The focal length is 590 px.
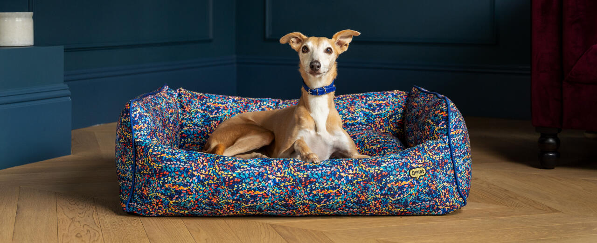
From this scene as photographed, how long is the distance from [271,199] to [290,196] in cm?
7

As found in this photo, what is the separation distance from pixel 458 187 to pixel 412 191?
0.70 feet

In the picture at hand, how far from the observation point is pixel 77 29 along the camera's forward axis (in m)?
4.15

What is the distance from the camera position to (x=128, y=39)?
4582mm

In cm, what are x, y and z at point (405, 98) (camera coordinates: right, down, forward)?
(59, -13, 330)

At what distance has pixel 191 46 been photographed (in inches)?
206

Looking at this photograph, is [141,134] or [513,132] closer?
[141,134]

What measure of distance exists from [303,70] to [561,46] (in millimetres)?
1381

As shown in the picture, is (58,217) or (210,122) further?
(210,122)

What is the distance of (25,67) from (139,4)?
5.25 ft

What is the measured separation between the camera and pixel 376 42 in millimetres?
5109

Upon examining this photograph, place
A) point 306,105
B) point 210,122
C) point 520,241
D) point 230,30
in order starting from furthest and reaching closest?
1. point 230,30
2. point 210,122
3. point 306,105
4. point 520,241

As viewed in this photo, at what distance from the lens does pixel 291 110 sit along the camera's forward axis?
2742 millimetres

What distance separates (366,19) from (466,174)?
9.65 feet

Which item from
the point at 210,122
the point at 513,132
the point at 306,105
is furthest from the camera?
the point at 513,132

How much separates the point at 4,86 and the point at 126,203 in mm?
1317

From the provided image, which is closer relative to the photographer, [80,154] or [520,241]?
[520,241]

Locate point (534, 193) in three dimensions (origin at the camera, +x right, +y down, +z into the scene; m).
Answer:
(1.04, 0.31, 2.60)

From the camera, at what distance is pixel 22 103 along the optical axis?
10.3 feet

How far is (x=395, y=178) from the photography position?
2.18 metres

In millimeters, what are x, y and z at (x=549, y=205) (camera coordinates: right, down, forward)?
(1026, 343, 2420)

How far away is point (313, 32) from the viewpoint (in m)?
5.33

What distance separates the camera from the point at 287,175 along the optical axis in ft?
7.00
